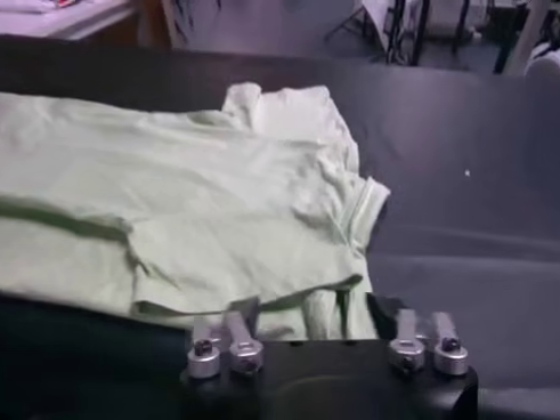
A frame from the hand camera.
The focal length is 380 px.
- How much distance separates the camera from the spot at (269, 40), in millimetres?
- Estimated at 3257 mm.
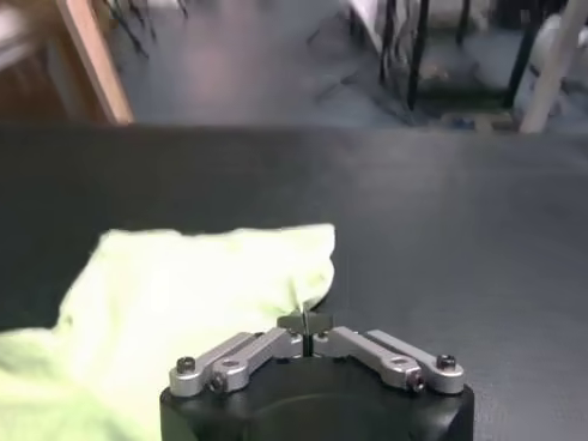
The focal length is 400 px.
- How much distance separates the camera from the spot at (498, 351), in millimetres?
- Estimated at 214 mm.
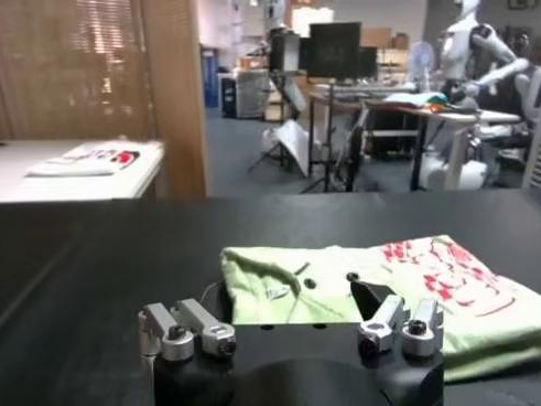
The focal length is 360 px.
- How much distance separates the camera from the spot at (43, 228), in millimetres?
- Estimated at 567 mm.
